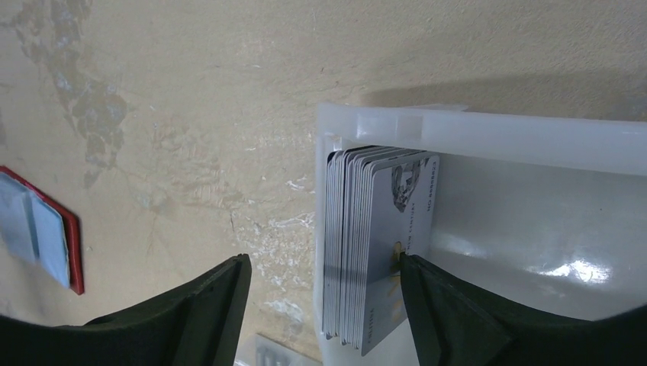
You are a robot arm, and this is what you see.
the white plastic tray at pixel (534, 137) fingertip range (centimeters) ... 9.1
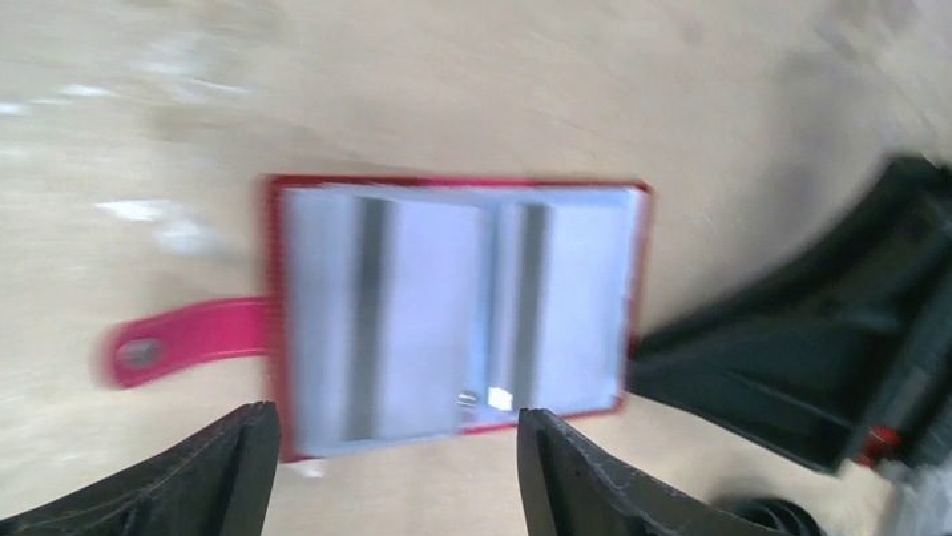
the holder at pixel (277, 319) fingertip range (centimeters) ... 7.5
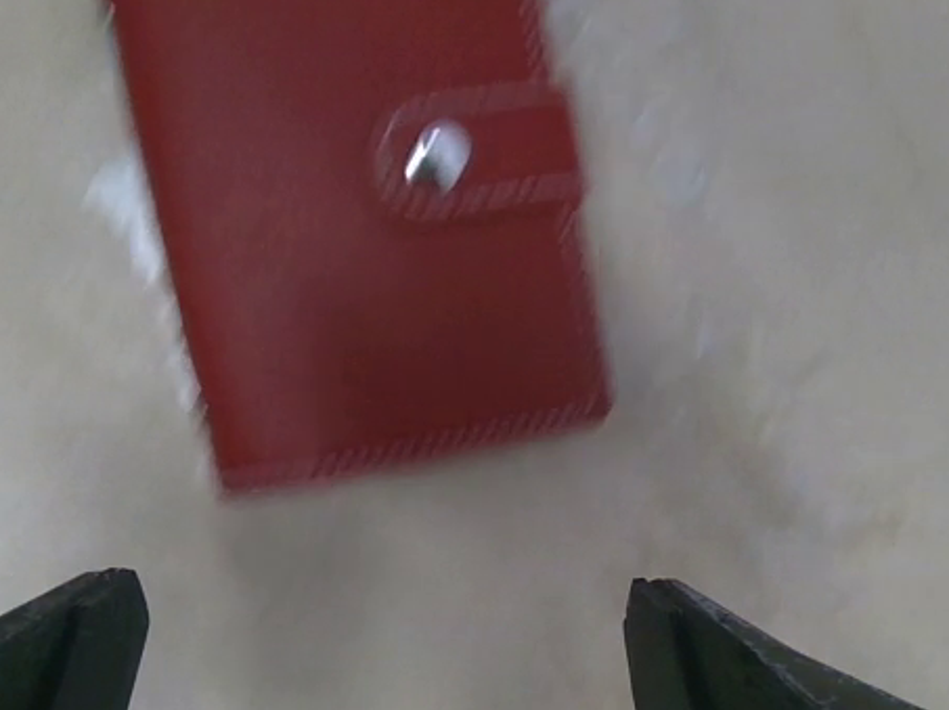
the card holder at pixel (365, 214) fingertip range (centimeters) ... 6.7
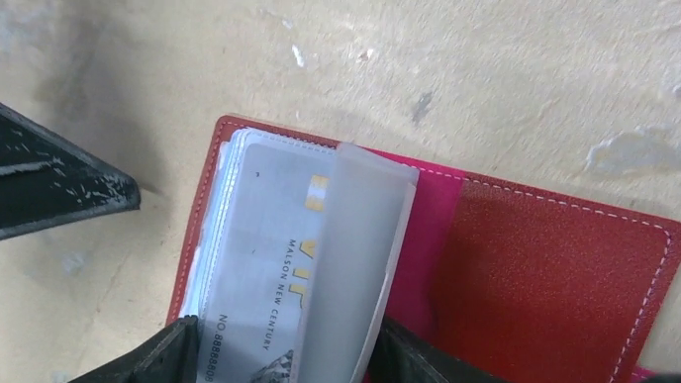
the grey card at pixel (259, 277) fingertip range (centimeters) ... 2.0
